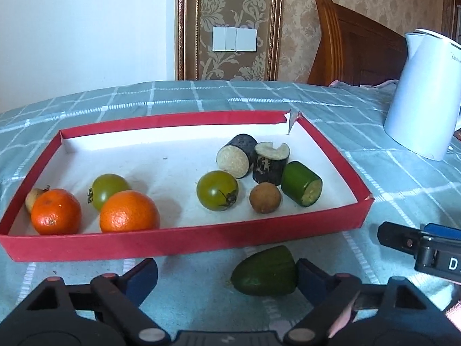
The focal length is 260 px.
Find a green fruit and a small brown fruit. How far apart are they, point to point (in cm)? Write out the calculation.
Green fruit: at (217, 187), depth ≈ 19.9 cm
Small brown fruit: at (265, 197), depth ≈ 20.7 cm
Gap in the image plane ≈ 3.9 cm
Depth gap = 20.7 - 19.9 = 0.8 cm
Total distance = √(gap in the image plane² + depth gap²) = √(3.9² + 0.8²) = 4.0 cm
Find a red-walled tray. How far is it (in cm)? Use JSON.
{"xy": [164, 153], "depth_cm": 28.4}
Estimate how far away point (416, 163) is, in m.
0.326
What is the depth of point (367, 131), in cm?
40.4
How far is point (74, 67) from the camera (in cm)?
64.4
